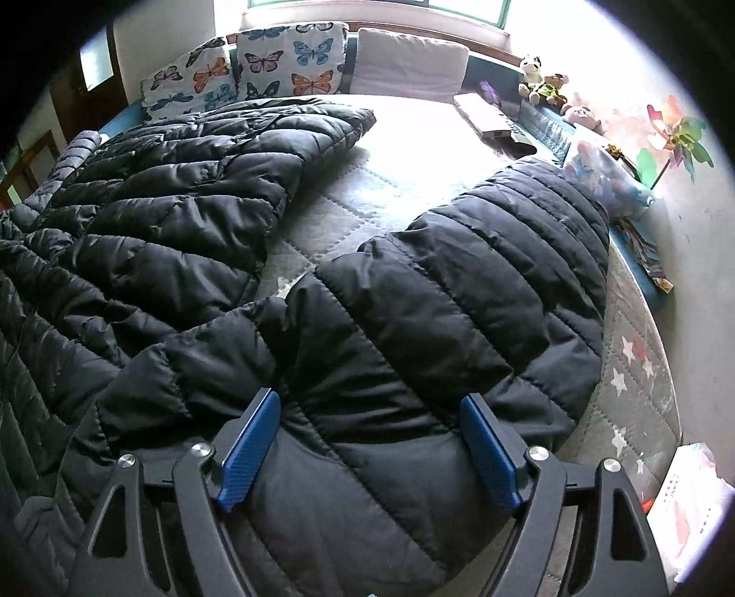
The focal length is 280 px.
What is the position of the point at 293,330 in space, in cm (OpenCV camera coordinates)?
(-3.3, 0.6, 11.9)

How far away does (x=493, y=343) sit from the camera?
118mm

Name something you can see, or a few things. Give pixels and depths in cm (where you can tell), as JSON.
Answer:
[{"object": "paper pinwheel", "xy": [680, 138]}, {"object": "plain white pillow", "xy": [409, 60]}, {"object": "flat white box", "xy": [487, 117], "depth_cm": 32.1}, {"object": "plastic bag", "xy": [689, 496]}, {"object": "black puffer jacket", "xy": [437, 299], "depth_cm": 12.1}]

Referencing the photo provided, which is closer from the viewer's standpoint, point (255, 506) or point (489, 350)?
point (255, 506)

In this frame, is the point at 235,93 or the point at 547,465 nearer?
the point at 547,465

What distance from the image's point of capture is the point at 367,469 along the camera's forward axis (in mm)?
99

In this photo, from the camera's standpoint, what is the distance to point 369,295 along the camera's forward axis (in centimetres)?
12.0

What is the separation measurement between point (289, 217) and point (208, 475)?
0.179m

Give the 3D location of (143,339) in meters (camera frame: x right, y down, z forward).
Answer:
(-0.127, 0.012, 0.119)

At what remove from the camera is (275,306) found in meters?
0.121

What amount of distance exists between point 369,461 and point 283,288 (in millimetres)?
110

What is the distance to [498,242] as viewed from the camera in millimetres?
134

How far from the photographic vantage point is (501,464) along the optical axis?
0.070 m

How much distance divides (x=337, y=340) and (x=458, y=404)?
0.058 metres

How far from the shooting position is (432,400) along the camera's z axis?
11.2cm

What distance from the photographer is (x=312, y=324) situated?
118mm

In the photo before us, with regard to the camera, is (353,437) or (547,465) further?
(353,437)

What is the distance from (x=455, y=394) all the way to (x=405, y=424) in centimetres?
2.4
